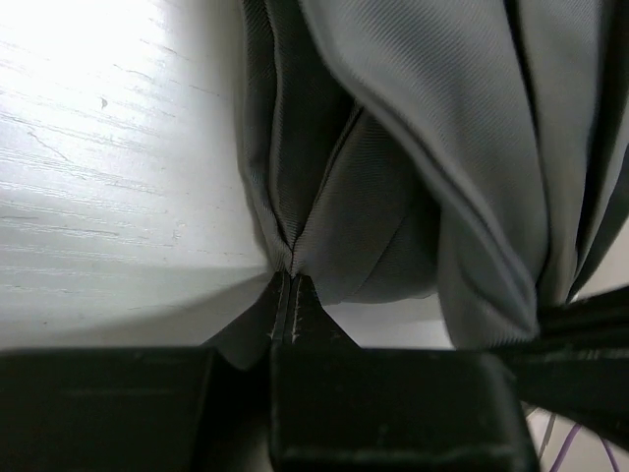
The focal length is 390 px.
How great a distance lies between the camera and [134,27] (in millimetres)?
99

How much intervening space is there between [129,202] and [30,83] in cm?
3.5

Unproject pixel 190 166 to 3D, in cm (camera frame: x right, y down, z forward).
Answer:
(-3.6, -2.2, 11.9)

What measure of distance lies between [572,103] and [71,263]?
16.4cm

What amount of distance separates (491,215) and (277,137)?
7.4 cm

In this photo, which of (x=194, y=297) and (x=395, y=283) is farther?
(x=395, y=283)

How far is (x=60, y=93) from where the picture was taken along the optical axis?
0.300 ft

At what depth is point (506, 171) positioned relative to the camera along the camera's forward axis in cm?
12.2

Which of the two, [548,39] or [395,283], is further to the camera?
[395,283]

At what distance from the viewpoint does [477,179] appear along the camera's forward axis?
0.12 m

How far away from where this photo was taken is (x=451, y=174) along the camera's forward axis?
116 mm

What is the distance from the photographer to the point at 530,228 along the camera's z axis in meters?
0.12

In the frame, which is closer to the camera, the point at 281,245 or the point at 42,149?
the point at 42,149

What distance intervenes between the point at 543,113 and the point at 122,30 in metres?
0.13

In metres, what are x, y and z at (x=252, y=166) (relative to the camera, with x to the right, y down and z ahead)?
(-0.019, -0.025, 0.132)

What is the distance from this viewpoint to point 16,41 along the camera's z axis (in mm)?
84

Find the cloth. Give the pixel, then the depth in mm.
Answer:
(288,259), 147 mm

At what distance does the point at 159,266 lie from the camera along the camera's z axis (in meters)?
0.12
